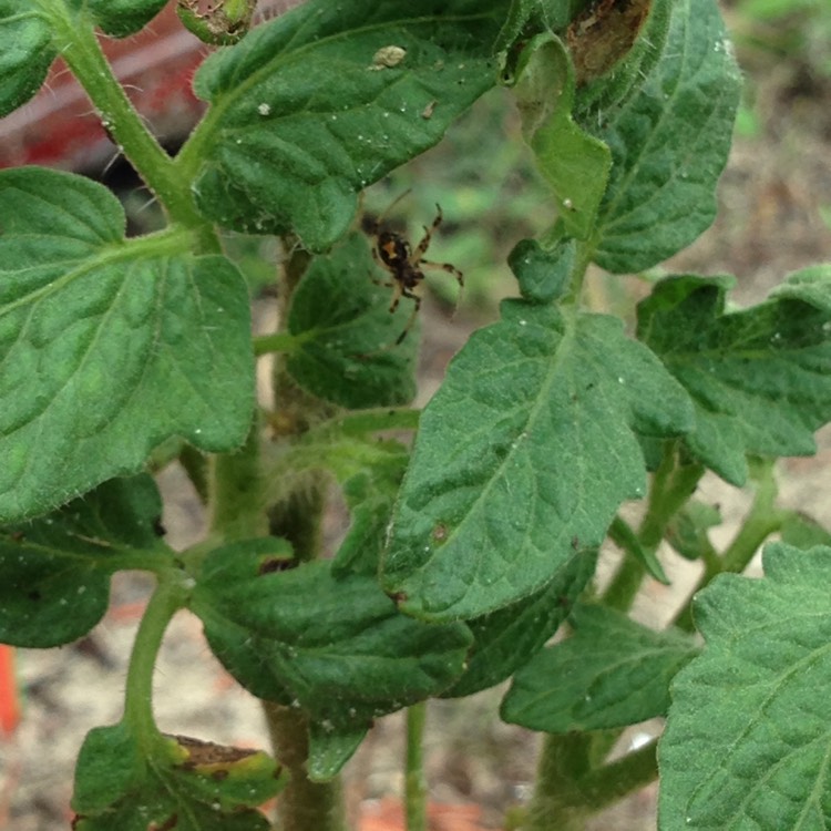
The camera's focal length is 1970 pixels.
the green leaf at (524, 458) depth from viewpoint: 190 mm
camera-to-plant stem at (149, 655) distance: 215 mm
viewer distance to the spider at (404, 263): 235 mm
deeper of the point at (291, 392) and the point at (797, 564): the point at (291, 392)
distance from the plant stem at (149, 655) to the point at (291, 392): 39 mm
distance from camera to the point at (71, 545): 218 mm
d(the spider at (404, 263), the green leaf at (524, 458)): 51 mm
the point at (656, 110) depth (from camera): 216 mm
